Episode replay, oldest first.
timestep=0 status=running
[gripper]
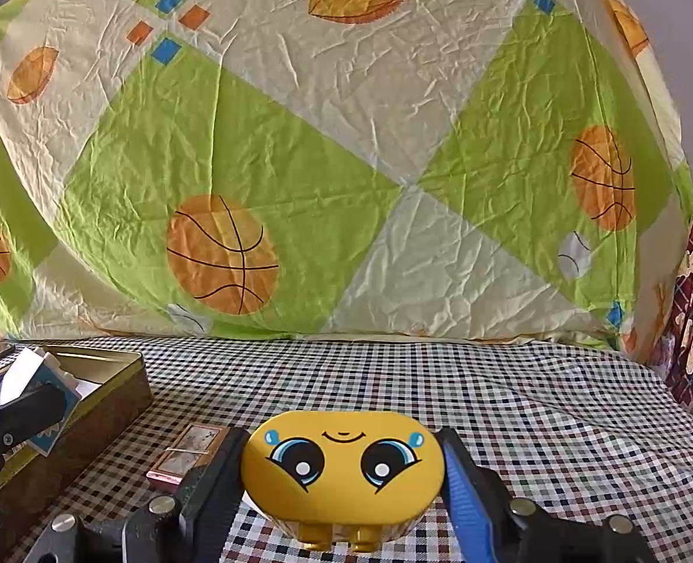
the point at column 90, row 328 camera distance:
48.9 cm
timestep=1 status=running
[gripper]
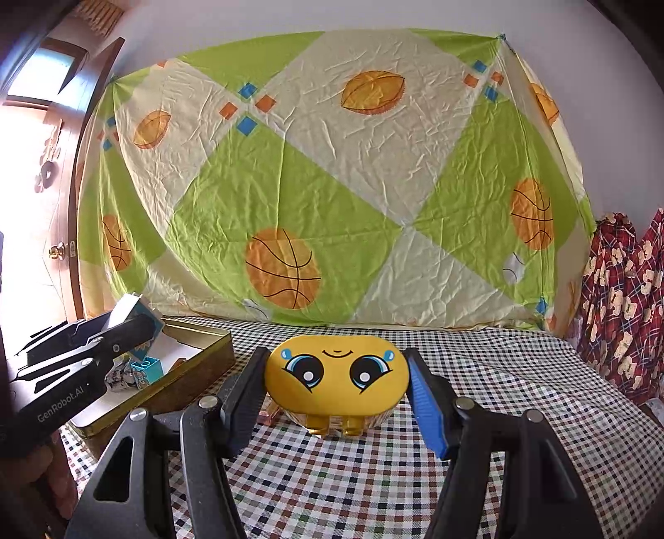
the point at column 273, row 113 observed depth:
43.3 cm
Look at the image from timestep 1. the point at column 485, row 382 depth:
29.9 cm
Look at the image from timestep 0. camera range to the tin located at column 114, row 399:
25.9 cm
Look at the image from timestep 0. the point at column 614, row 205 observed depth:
41.4 cm
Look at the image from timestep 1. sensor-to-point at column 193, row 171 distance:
46.1 cm
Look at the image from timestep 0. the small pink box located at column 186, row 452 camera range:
22.3 cm
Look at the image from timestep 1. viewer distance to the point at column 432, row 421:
7.2 cm
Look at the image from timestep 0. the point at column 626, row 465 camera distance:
20.4 cm
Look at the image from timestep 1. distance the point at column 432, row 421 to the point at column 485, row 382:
30.5 cm
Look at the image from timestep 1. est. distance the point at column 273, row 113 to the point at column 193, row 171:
21.4 cm
